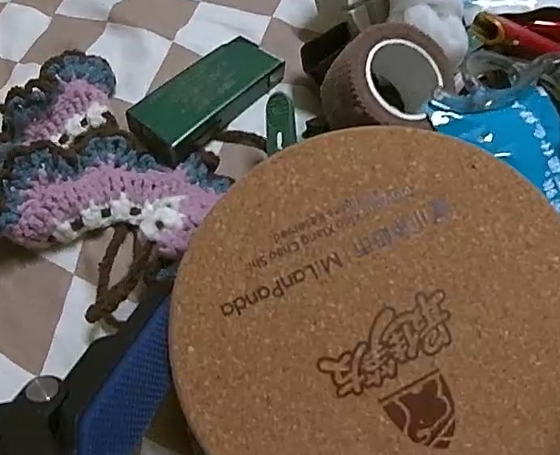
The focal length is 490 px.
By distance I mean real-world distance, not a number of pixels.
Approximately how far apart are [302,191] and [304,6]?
161 mm

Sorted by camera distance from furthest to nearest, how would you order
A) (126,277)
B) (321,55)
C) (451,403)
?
1. (321,55)
2. (126,277)
3. (451,403)

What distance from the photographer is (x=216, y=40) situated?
0.21 meters

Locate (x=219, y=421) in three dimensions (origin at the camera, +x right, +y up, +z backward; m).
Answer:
(-0.013, -0.038, -0.091)

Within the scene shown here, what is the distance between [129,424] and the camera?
87 millimetres

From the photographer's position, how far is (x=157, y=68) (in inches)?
8.01

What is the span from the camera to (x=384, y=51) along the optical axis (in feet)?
0.50

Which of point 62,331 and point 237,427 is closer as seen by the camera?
point 237,427

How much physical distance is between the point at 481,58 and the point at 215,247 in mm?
123

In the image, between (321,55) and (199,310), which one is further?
(321,55)

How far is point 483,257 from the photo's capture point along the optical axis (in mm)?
92

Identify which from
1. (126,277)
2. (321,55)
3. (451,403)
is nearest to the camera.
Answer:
(451,403)

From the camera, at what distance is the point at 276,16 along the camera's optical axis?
223 mm

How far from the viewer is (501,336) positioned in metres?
0.09

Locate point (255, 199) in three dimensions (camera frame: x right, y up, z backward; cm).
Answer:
(-0.5, 0.6, -10.3)

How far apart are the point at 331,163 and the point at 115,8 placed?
0.588 ft

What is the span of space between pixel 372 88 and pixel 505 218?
0.223 feet

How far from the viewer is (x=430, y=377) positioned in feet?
0.29

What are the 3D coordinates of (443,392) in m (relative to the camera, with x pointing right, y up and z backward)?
(0.029, -0.032, -0.087)

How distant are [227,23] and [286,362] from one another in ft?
0.58

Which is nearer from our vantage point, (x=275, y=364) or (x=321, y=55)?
(x=275, y=364)

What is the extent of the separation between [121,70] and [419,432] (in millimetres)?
185

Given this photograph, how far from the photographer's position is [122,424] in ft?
0.28
